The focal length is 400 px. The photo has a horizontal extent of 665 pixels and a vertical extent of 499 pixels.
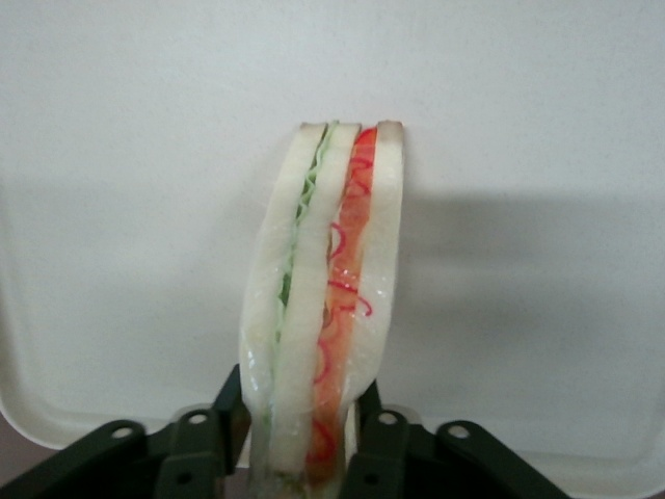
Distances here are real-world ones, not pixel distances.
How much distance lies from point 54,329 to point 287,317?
0.588 ft

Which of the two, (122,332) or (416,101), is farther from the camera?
(122,332)

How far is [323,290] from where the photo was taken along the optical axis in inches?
4.94

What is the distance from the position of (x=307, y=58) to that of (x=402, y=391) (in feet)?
0.56

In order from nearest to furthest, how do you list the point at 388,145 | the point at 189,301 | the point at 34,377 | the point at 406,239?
the point at 388,145 → the point at 406,239 → the point at 189,301 → the point at 34,377

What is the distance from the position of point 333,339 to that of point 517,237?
0.12m

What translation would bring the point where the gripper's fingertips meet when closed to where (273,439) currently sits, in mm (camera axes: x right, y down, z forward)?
(-6, 2, -44)

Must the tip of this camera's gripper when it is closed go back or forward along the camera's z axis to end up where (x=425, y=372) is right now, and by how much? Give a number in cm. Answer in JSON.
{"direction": "forward", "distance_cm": 4.7}

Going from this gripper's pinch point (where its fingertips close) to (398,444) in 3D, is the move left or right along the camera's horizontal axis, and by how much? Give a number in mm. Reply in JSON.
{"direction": "right", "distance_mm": 29}

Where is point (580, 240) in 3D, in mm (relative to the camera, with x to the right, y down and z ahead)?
(114, -7, 187)

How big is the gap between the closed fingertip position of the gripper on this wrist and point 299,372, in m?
0.05

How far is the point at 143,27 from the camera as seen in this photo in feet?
0.58

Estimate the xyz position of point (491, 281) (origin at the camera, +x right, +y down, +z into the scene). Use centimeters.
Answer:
(7.6, 1.3, 19.6)

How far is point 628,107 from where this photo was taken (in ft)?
0.56

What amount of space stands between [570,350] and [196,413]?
0.18 meters

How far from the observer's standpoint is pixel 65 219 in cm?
20.7

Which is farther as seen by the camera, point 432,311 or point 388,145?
point 432,311

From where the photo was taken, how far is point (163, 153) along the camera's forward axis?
19.3 centimetres

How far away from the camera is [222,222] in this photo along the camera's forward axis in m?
0.20

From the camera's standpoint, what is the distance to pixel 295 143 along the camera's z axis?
6.87 inches

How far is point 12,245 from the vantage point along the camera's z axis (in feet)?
0.70

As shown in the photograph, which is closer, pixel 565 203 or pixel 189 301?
pixel 565 203

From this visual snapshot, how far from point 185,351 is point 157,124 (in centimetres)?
12.1

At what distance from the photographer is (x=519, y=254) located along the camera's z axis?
0.627 feet

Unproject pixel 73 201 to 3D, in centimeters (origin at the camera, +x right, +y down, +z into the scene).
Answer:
(-13.4, -2.7, 20.4)

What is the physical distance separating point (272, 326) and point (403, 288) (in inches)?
3.68

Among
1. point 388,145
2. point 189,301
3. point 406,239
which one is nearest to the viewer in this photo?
point 388,145
